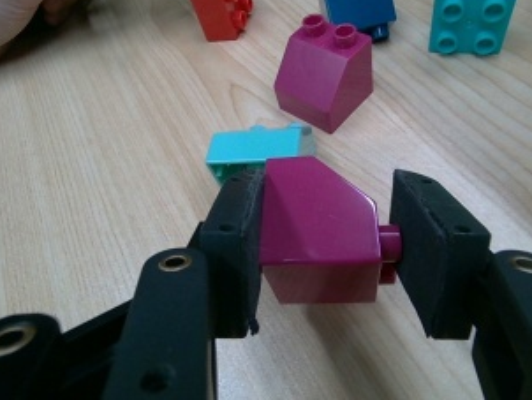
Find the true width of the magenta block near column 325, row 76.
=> around 4.1 centimetres
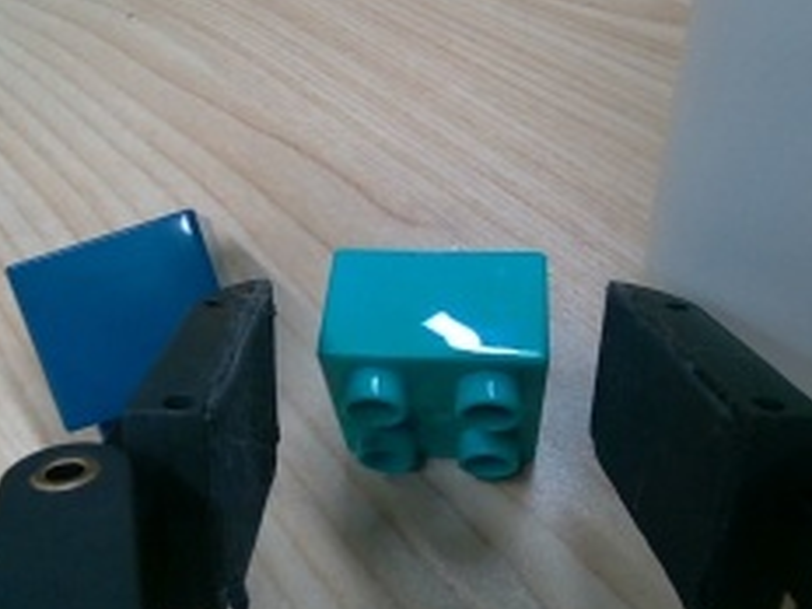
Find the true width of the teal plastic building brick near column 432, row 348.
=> around 3.0 centimetres
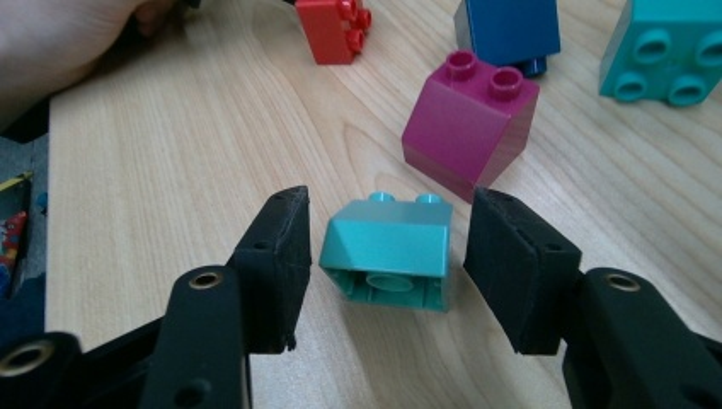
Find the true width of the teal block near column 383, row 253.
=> around 3.1 centimetres
